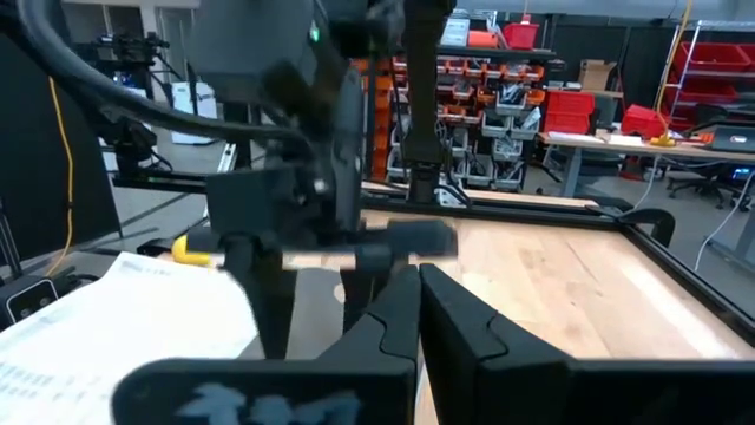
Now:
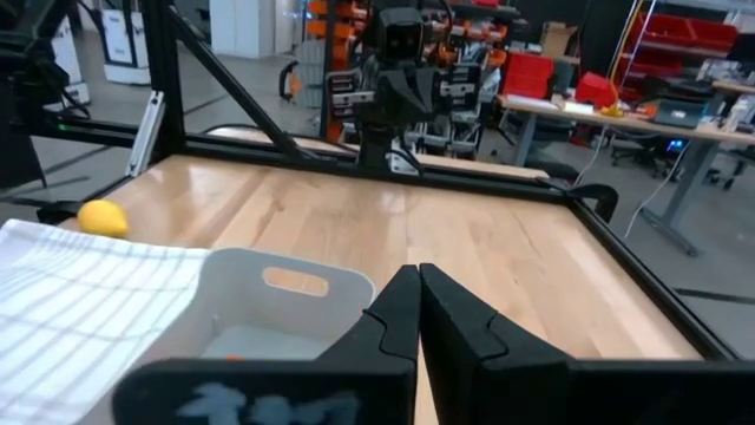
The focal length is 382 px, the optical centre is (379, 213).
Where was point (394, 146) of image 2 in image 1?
[441, 182]
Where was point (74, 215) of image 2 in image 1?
[168, 249]
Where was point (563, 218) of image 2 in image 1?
[617, 244]
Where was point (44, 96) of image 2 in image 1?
[138, 154]
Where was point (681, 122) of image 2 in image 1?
[742, 147]
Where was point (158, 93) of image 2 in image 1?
[231, 145]
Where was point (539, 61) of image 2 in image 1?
[579, 98]
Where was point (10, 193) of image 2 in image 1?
[93, 244]
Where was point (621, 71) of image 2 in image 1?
[668, 101]
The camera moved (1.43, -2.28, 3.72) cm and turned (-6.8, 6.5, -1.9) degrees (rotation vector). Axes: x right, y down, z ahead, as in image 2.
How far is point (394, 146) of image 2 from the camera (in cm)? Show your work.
In image 1: (441, 182)
Lens distortion: small
Without the rotation = (441, 182) rotated by (6.8, -6.5, 1.9) degrees = (400, 138)
Disparity in y = 138 - 146 = -8 px, too small to triangulate
Estimated depth: about 70.4 cm
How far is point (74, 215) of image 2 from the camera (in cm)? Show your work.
In image 1: (168, 249)
Lens distortion: small
Without the rotation = (168, 249) rotated by (6.8, -6.5, 1.9) degrees = (108, 196)
Disparity in x = 108 - 74 = 34 px
Pixels from centre = 108 - 379 = -271 px
Depth = (focal length * move right - pixels from centre * move ahead) / disparity = (382 * 1.43 - (-271) * 3.72) / 34 = (546.26 - (-1008.12)) / 34 = 1554.38 / 34 = 45.7 cm
